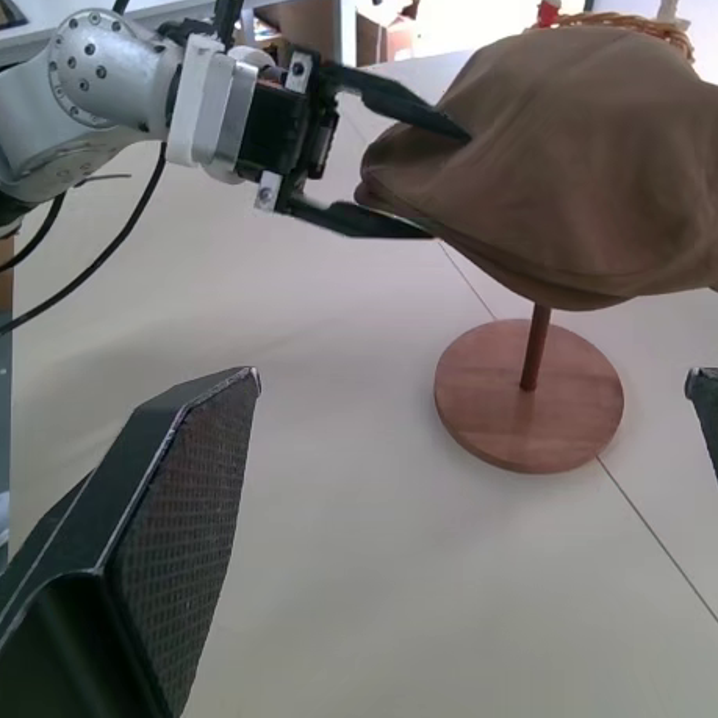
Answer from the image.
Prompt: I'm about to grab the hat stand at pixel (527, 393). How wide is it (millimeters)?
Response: About 132 mm.

